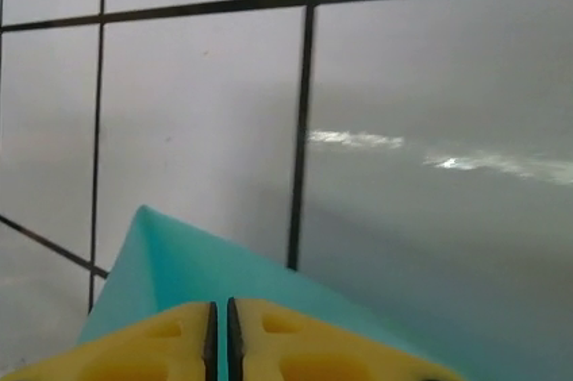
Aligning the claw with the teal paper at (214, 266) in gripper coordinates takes 2 mm to the left and 31 mm down.
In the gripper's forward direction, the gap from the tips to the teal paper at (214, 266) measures 52 mm.
